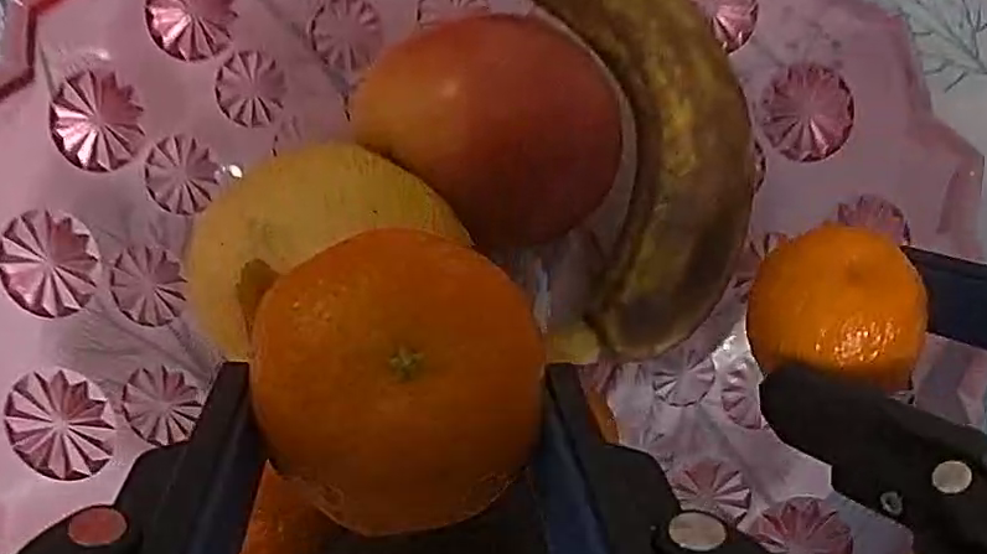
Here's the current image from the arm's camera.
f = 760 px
If the photo were rotated 180 degrees, which side of the red apple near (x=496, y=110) would the brown banana be on, right or left?
left

Say someone nudges the brown banana straight away from the middle of the picture. Would it slide right or left?
right

Looking from the bottom of the picture upward, is the red apple seen later than the brown banana?
yes

If the picture loses rows of pixels from its bottom, does the red apple outlast the brown banana?
yes

